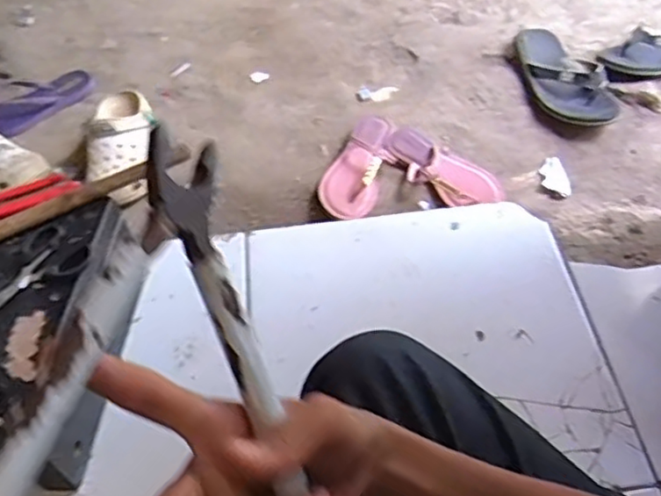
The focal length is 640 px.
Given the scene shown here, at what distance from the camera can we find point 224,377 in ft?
2.374

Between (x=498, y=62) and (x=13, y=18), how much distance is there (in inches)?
39.60

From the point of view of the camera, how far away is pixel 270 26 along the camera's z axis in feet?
4.295

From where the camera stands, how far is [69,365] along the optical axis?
0.246 metres

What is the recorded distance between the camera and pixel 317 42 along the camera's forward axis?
1.261 metres

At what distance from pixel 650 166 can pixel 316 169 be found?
0.531m

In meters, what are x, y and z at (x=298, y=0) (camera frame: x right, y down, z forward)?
(-0.067, -0.516, 1.346)

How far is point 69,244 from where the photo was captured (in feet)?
2.213

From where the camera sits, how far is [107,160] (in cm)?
101.2

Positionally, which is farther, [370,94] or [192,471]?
[370,94]

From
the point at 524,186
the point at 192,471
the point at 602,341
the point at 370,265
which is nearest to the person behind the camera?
the point at 192,471

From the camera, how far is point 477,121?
1077 mm

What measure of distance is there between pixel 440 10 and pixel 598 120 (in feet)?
1.400

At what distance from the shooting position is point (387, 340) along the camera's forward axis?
0.506 meters

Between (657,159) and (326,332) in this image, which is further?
(657,159)

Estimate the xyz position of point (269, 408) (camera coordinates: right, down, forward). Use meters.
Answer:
(-0.028, 0.074, 0.301)

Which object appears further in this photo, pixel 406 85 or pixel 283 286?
pixel 406 85

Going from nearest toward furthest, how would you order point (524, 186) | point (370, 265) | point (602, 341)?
point (602, 341) < point (370, 265) < point (524, 186)

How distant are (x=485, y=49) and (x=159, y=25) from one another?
0.651 metres

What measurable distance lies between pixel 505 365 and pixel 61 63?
1.020 m

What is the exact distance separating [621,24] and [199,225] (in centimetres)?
114.4

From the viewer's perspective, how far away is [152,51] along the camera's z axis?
4.167ft

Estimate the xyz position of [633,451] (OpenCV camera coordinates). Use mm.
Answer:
(310, 209, 636)
